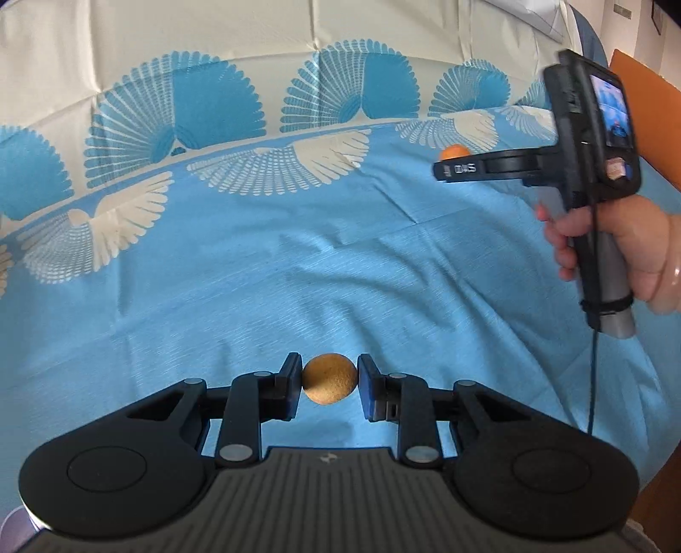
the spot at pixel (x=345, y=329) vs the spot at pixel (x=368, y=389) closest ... spot at pixel (x=368, y=389)
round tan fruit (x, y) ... (x=330, y=379)
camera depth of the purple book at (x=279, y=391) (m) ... Not found
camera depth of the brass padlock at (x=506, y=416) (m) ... Not visible
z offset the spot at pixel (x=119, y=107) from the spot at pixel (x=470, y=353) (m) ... 0.064
